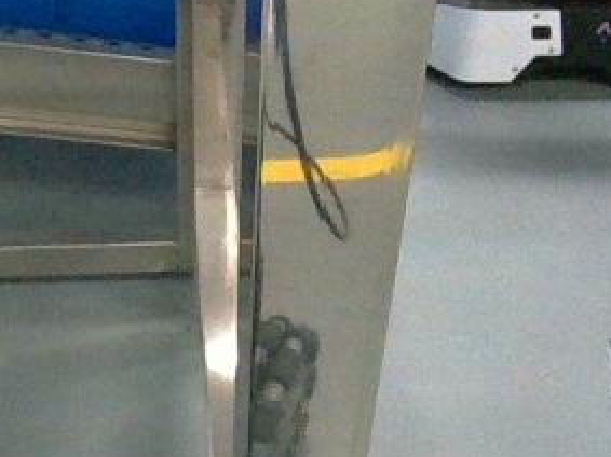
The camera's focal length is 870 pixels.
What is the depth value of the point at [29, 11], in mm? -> ~836 mm
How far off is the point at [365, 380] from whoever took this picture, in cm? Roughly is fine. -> ~26 cm
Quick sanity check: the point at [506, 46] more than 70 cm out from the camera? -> Yes
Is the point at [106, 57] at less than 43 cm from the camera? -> No
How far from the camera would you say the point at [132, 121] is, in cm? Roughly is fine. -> ~87 cm
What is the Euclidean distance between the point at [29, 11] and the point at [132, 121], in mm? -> ~155 mm
